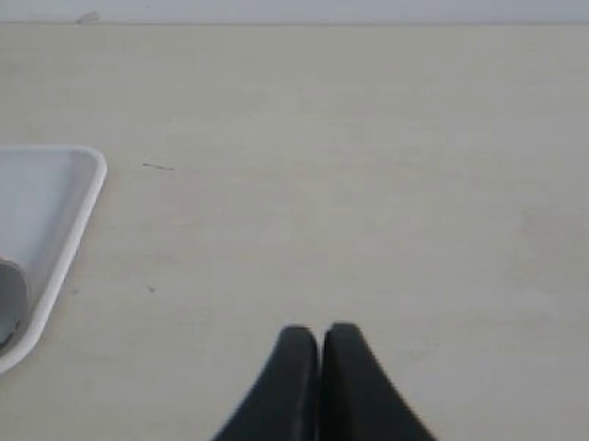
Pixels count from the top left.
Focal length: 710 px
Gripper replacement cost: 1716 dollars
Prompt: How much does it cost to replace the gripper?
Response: Replacing the gripper costs 1716 dollars.

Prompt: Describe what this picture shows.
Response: A mostly bare, pale tabletop with part of a white tray holding a grey round object at the left edge, and dark gripper fingers at the bottom.

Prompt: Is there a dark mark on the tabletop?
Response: Yes, there is.

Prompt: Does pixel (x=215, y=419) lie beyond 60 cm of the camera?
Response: nope

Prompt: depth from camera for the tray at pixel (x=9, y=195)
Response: roughly 45 cm

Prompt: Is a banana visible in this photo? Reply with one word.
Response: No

